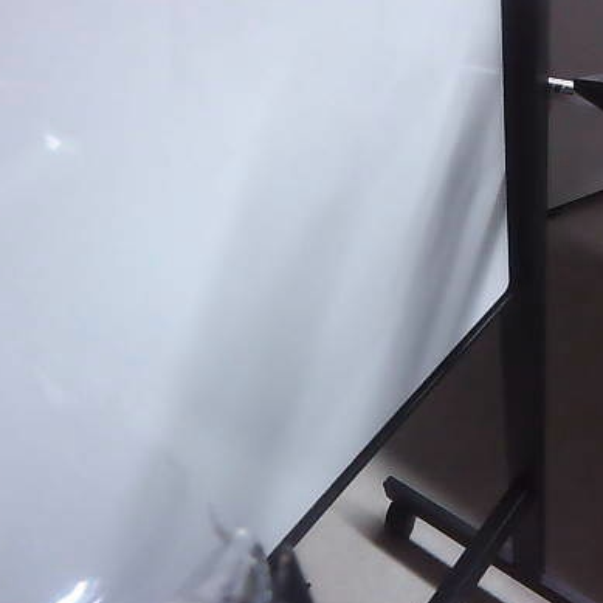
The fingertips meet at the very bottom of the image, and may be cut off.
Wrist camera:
How far would my fingertips travel in a straight line to get to the whiteboard seen at (169, 171)?
a) 44.2 inches b) 20.7 inches c) 9.7 inches
-> c
